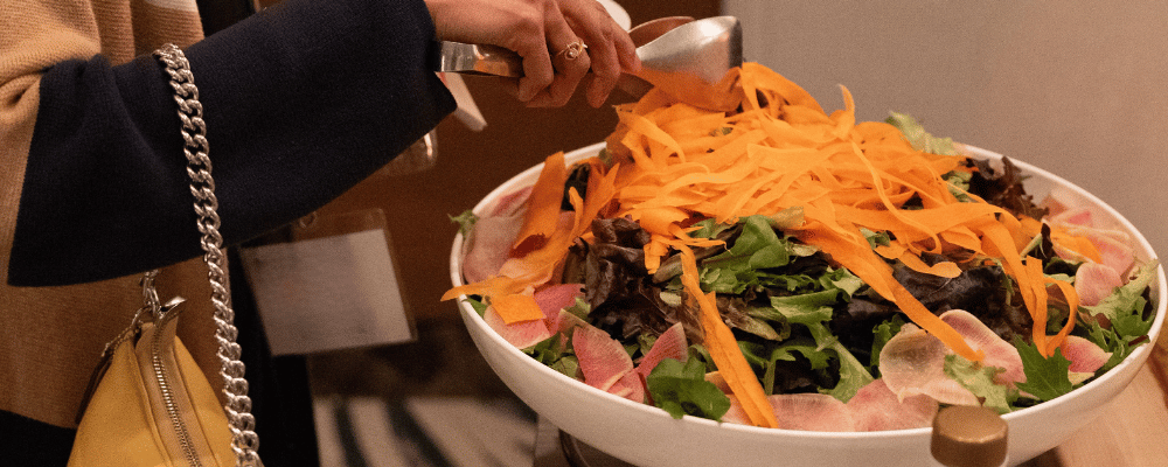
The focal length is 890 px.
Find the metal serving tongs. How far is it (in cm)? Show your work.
Position in the image: (659, 54)
Endpoints: (437, 58), (741, 58)
Span in pixels = 741 - 437 = 304 px
Real span ~ 17.4 cm
Depth = focal length * real span / span in pixels = 890 * 17.4 / 304 = 50.9 cm
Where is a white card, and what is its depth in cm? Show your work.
Position in the image: (327, 293)
Endpoints: (249, 281), (404, 305)
Span in pixels = sqrt((404 - 249)**2 + (305 - 281)**2) = 157 px
Real span ~ 10.4 cm
Depth = focal length * real span / span in pixels = 890 * 10.4 / 157 = 59.0 cm
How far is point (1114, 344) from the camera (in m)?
0.39
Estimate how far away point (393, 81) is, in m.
0.41
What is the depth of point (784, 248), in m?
0.40
